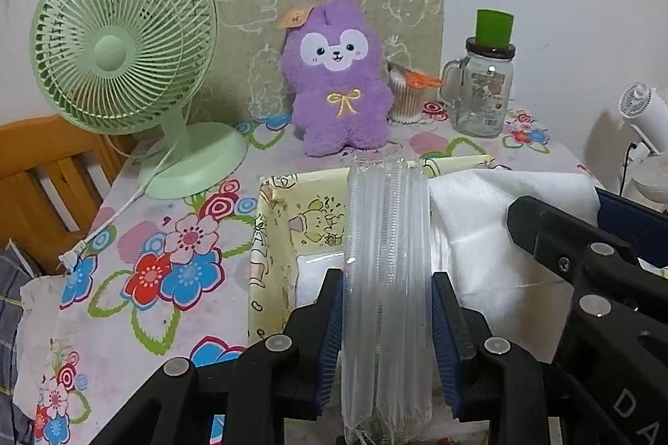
1. Check whether the width of the purple plush toy is under 22 cm.
Options: No | Yes
Yes
2. Work out how far the purple plush toy at (x=331, y=60) is from the green desk fan at (x=125, y=20).
Options: 7.4 cm | 26.1 cm | 14.0 cm | 4.0 cm
26.1 cm
